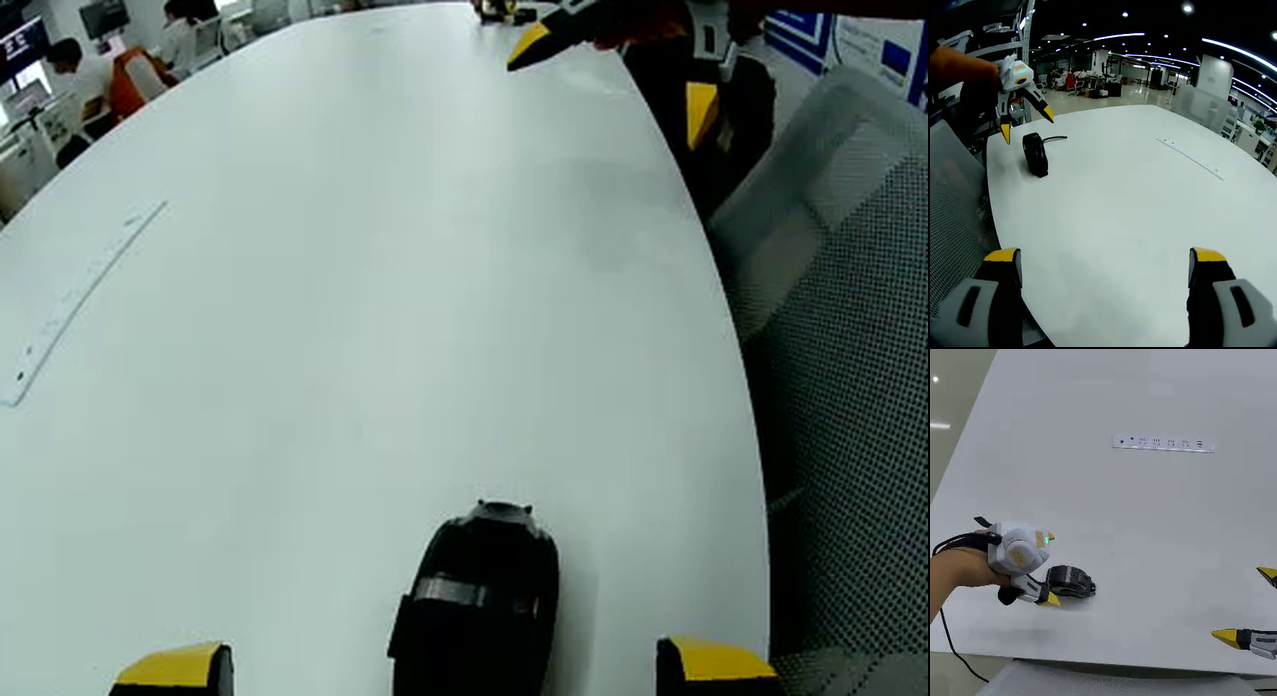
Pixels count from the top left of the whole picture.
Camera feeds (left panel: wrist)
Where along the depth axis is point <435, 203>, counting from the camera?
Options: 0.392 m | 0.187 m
0.392 m
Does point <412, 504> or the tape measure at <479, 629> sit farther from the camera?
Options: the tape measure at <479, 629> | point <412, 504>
point <412, 504>
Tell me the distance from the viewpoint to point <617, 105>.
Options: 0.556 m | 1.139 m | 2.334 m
0.556 m
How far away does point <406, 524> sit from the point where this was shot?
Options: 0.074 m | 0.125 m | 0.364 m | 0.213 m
0.213 m
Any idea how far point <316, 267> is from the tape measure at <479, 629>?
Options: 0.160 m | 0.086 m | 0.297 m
0.297 m
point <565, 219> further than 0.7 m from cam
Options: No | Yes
No
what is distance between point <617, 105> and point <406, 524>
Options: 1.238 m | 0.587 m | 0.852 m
0.587 m
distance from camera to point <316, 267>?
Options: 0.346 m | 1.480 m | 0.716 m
0.346 m
